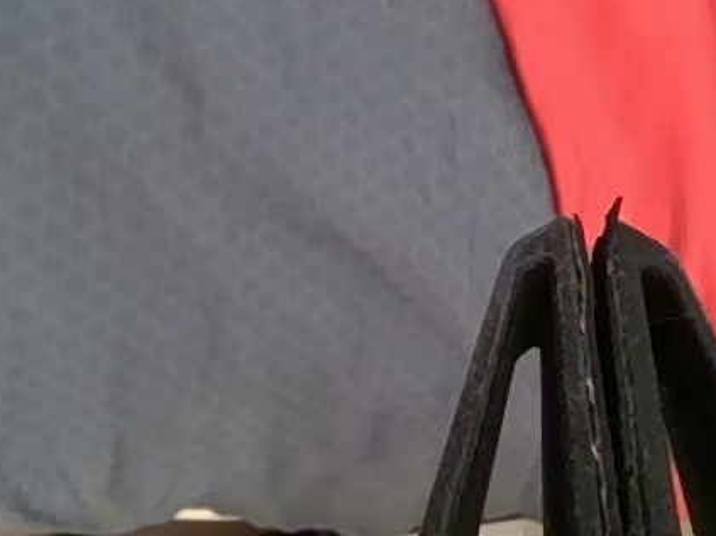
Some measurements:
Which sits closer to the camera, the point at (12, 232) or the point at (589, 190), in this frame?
The point at (12, 232) is in front.
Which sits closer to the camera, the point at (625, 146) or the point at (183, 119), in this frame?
The point at (183, 119) is in front.
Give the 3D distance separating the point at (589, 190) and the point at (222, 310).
Straight line: 4.7 in.
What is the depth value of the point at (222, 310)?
Its depth is about 12.1 in.
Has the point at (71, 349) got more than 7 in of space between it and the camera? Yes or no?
yes
